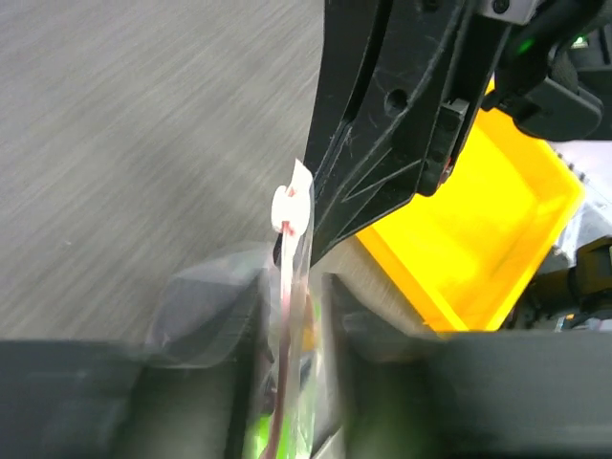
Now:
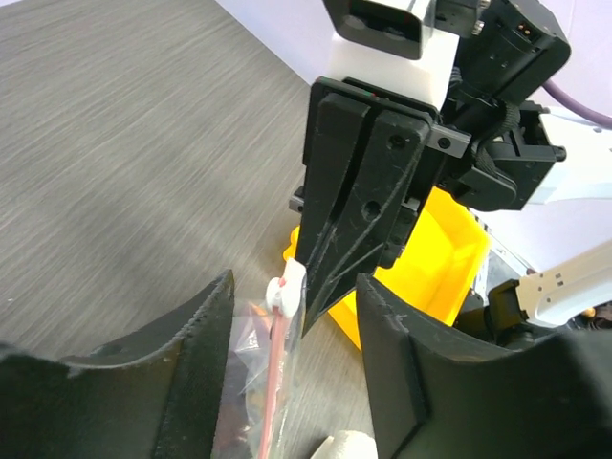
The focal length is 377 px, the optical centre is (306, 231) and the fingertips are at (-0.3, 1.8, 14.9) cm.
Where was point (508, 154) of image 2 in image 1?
[594, 63]
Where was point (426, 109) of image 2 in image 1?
out of view
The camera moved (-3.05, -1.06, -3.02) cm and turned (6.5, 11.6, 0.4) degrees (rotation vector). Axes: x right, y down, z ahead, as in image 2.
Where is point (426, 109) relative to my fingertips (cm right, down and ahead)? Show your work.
Same point in image 1: out of view, so can't triangulate
Depth by eye ≈ 17.0 cm
Right of the camera = (x - centre x) * depth / focal length = (426 - 306) * 17.0 / 377 = 5.4 cm
Down from the camera = (y - centre y) * depth / focal length = (109 - 231) * 17.0 / 377 = -5.5 cm
Offset = (right, down, depth) - fingertips = (5.4, -5.5, 17.0) - (-0.3, 1.8, 14.9) = (5.7, -7.3, 2.1) cm
If I closed now, would that point be between the fingertips? no
